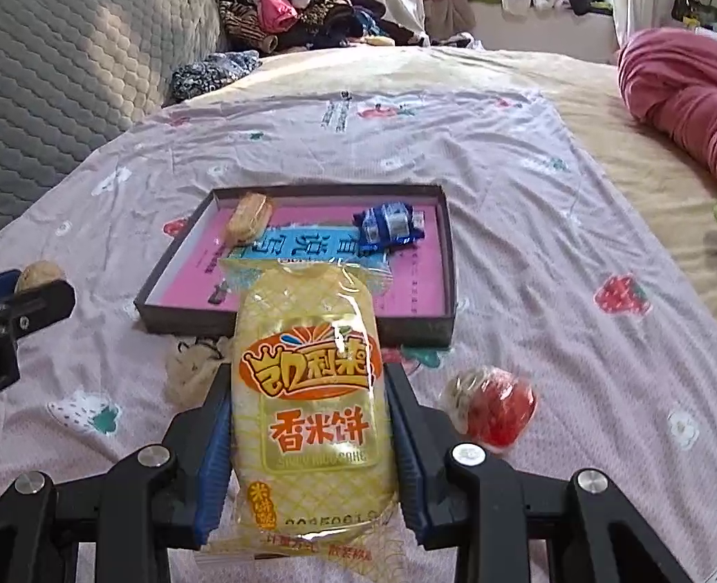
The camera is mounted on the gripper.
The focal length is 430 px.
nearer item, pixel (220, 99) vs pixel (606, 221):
pixel (606, 221)
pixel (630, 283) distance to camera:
383 mm
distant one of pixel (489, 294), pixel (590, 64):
pixel (590, 64)
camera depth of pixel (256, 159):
650 mm
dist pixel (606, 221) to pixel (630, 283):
124 mm
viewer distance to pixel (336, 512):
86 mm
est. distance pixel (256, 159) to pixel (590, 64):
1397 mm
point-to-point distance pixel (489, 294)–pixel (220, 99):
992 mm
